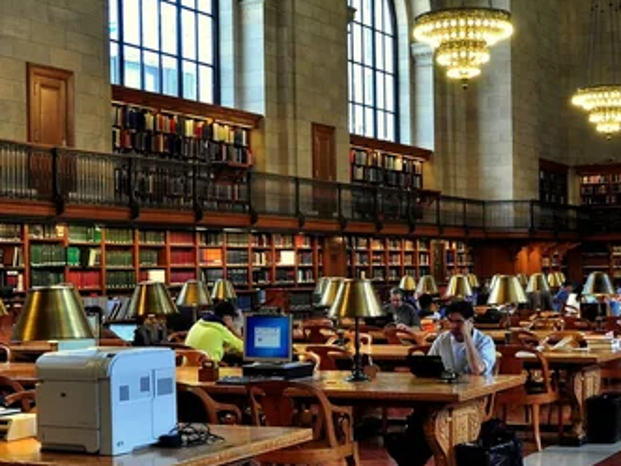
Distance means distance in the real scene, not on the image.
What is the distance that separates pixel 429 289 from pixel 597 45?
18105mm

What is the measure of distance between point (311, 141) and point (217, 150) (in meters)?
2.23

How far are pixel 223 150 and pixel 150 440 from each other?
14019 mm

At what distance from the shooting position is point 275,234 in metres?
18.1

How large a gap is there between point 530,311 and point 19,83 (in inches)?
279

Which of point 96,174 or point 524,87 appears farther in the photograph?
point 524,87

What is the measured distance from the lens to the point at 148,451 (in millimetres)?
4052

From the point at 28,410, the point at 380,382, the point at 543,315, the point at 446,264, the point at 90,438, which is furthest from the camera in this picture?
the point at 446,264

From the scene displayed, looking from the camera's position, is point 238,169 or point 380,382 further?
point 238,169

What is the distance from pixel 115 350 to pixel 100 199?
32.8 ft

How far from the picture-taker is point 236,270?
16972mm

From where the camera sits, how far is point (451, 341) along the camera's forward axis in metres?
6.90

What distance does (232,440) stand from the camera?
4.30m

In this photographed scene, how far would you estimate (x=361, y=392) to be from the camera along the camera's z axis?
239 inches

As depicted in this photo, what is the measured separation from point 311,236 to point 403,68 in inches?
278

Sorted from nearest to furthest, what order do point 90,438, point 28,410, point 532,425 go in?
point 90,438 → point 28,410 → point 532,425

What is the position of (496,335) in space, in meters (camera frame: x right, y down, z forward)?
(1.68, 0.93, 10.43)

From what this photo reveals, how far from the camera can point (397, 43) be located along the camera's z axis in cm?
2467

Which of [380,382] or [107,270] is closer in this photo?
[380,382]

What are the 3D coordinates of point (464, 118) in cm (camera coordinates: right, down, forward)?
(339, -250, 2547)

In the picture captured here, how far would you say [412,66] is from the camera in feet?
81.3

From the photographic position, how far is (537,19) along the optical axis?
2695 centimetres

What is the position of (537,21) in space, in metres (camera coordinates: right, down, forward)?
(5.28, -4.91, 26.95)
